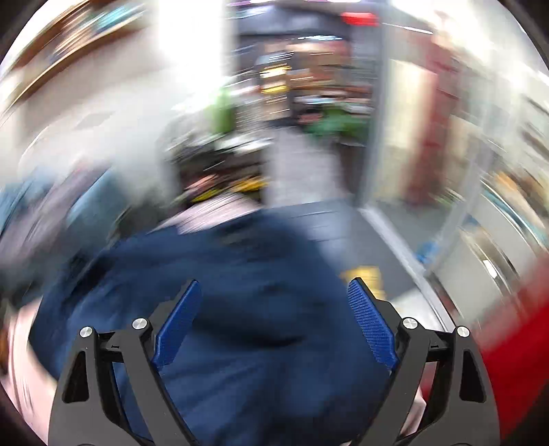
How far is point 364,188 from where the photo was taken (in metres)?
1.53

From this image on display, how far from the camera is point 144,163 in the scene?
117.2 cm

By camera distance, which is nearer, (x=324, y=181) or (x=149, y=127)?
(x=149, y=127)

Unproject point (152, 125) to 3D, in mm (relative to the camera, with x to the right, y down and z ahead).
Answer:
(-703, -624, 1031)

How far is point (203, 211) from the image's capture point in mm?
524

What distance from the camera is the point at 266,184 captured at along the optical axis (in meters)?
0.74

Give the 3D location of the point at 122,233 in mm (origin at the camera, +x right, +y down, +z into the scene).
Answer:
(-785, 32, 940)

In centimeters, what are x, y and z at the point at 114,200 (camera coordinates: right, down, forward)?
(-84.1, -14.8, 92.4)

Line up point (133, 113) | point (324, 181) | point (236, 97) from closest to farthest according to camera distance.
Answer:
point (236, 97) → point (133, 113) → point (324, 181)

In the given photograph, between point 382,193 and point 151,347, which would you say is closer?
point 151,347

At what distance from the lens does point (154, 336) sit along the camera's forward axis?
6.6 cm

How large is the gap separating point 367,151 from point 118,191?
1.63m

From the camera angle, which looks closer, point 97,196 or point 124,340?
point 124,340

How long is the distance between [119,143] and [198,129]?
2.543 feet

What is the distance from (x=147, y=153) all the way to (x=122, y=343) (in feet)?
4.58

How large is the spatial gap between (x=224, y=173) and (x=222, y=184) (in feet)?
0.13

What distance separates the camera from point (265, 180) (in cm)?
74.1

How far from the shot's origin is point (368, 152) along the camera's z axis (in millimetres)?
1319

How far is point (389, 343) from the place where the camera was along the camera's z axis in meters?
0.06

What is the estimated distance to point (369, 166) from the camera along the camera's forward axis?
1375mm

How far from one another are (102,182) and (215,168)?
2.327ft

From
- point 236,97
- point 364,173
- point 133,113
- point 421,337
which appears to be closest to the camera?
point 421,337

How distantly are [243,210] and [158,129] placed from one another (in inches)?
38.63
